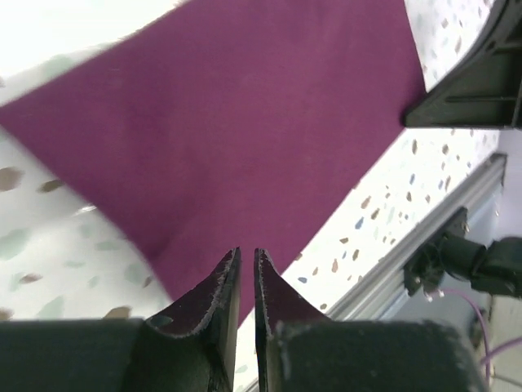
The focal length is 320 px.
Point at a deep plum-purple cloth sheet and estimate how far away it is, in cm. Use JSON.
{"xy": [220, 132], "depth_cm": 18.4}
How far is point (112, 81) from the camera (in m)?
0.163
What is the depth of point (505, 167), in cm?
68.6
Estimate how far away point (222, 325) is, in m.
0.089
